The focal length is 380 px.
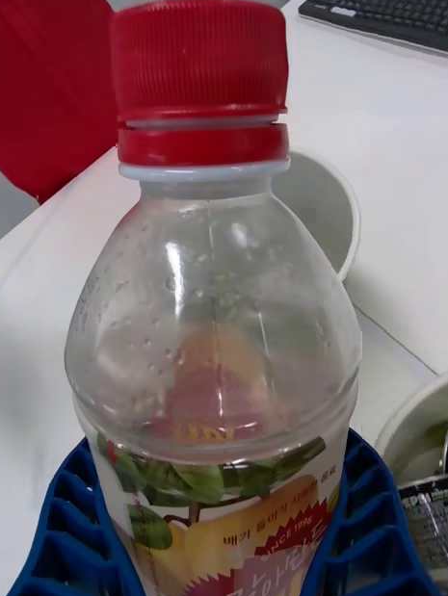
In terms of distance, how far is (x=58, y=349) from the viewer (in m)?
0.62

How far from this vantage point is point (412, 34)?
66.8 cm

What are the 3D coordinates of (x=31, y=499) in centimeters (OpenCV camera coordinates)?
(-26.6, 27.8, 50.9)

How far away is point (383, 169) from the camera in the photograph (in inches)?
22.82

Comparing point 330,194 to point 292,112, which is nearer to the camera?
point 330,194

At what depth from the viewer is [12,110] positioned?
2.252ft

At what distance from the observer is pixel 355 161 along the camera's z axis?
604 millimetres

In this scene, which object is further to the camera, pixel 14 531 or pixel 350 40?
pixel 350 40

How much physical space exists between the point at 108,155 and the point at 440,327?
72.2 centimetres

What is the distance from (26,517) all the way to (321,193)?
553 millimetres

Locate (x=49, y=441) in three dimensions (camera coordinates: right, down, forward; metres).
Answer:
(-0.254, 0.209, 0.542)

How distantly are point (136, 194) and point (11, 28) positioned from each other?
0.32 meters

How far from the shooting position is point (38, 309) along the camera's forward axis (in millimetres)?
673

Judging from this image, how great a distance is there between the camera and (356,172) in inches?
23.36

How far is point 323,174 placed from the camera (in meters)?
0.34

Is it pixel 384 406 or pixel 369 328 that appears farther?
pixel 369 328

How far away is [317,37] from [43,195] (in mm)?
672

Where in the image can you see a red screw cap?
[201, 64]
